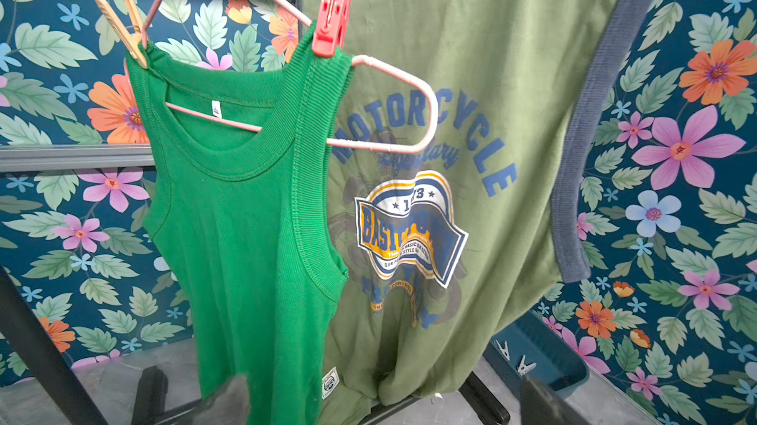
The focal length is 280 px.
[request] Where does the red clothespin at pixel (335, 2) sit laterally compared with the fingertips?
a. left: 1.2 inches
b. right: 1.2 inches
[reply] a
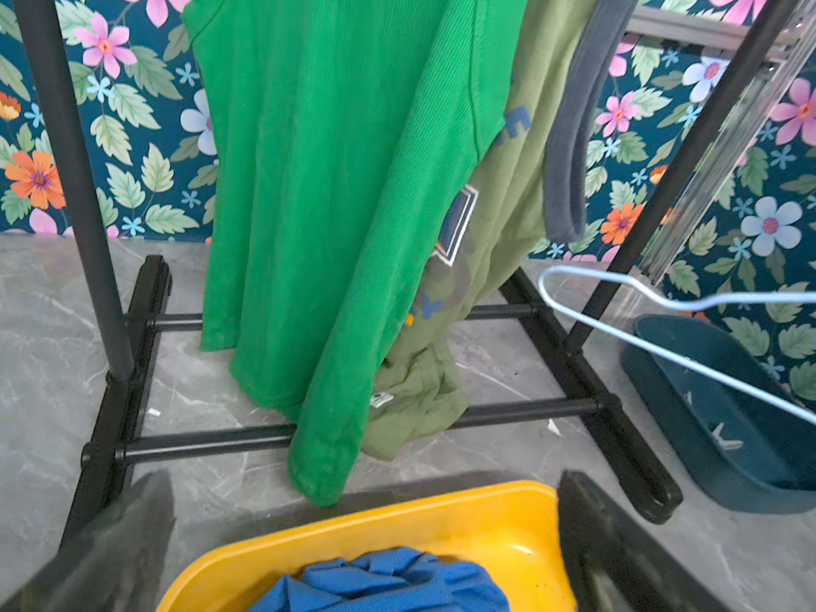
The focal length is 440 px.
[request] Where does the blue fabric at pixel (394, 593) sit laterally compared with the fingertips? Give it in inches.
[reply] right: 0.7 inches
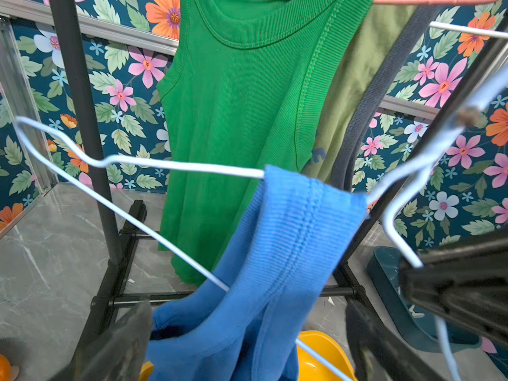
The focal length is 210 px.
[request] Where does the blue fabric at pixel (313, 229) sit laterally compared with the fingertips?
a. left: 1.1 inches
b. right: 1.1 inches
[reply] b
